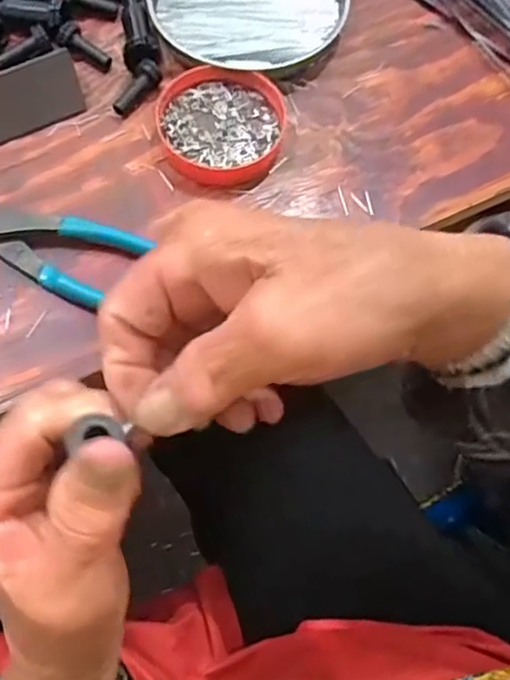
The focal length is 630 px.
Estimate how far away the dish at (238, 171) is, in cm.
39.5
